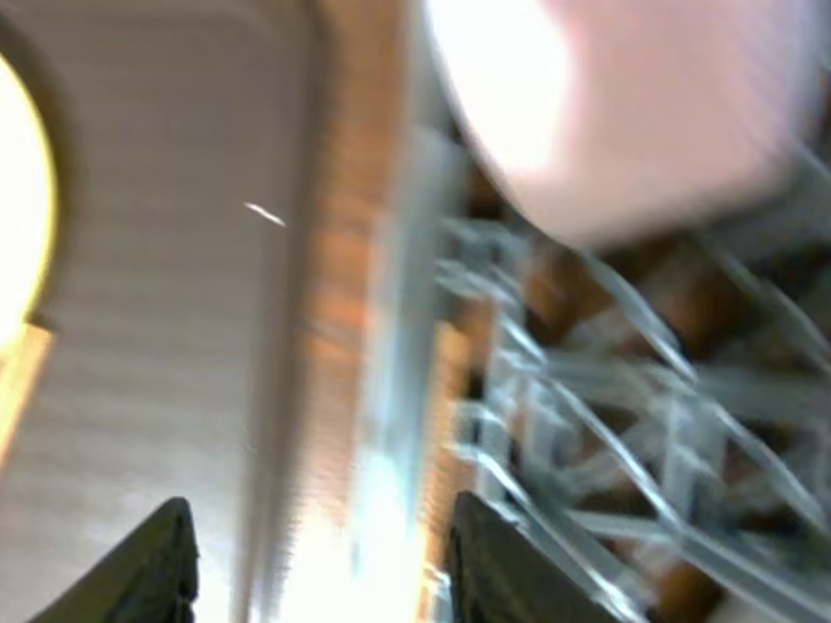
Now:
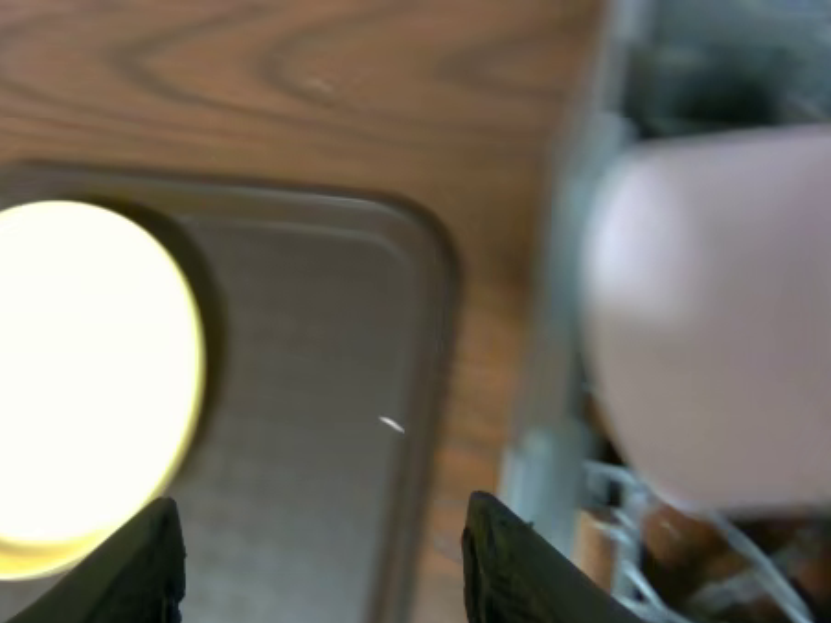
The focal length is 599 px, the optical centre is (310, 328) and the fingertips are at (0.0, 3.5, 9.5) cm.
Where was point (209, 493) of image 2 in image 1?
[79, 311]
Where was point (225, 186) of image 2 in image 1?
out of view
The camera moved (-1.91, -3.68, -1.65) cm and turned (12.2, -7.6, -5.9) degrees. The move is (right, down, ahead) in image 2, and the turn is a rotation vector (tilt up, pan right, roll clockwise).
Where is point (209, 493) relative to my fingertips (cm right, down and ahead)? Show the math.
In image 1: (79, 311)
Lens distortion: small
Without the rotation = (79, 311) rotated by (-12.2, 7.6, 5.9) degrees = (161, 419)
Disparity in y = 419 − 493 = -74 px
Pixels from centre = 419 − 328 = 91 px
Depth = (focal length × move down − pixels from centre × move ahead) ÷ disparity = (599 × (-3.68) − 91 × (-1.65)) ÷ (-74) = (-2204.32 − (-150.15)) ÷ (-74) = -2054.17 ÷ (-74) = 27.8 cm
Right of the camera = (x − centre x) × depth ÷ focal length = (209 − 310) × 27.8 ÷ 599 = -4.7 cm
Down from the camera = (y − centre y) × depth ÷ focal length = (493 − 328) × 27.8 ÷ 599 = 7.7 cm
Offset = (right, down, depth) − fingertips = (-4.7, 7.7, 27.8) − (0.0, 3.5, 9.5) = (-4.7, 4.2, 18.3) cm
Between the fingers? no
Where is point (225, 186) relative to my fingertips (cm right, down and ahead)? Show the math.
In image 1: out of view, so can't triangulate
Depth by eye ≈ 30.9 cm
Right of the camera = (x − centre x) × depth ÷ focal length = (225 − 310) × 30.9 ÷ 599 = -4.4 cm
Down from the camera = (y − centre y) × depth ÷ focal length = (186 − 328) × 30.9 ÷ 599 = -7.3 cm
Offset = (right, down, depth) − fingertips = (-4.4, -7.3, 30.9) − (0.0, 3.5, 9.5) = (-4.4, -10.8, 21.4) cm
Between the fingers? no
